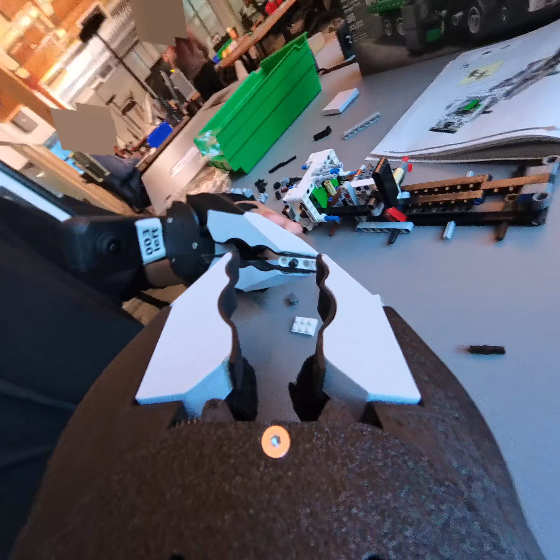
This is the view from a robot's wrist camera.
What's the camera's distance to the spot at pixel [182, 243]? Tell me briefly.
Close to 22.2 cm.
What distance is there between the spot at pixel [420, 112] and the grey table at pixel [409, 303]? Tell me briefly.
roughly 26.2 cm
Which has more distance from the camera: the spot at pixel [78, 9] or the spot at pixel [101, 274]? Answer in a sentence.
I'd go with the spot at pixel [78, 9].
